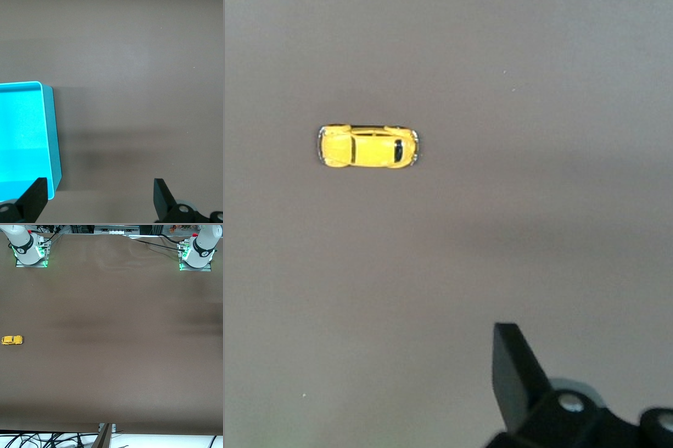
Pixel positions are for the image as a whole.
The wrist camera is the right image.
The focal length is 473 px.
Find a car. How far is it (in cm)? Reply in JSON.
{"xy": [367, 148], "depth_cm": 51.0}
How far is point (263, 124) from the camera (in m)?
0.544
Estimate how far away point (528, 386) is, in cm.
11.4
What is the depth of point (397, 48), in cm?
52.6
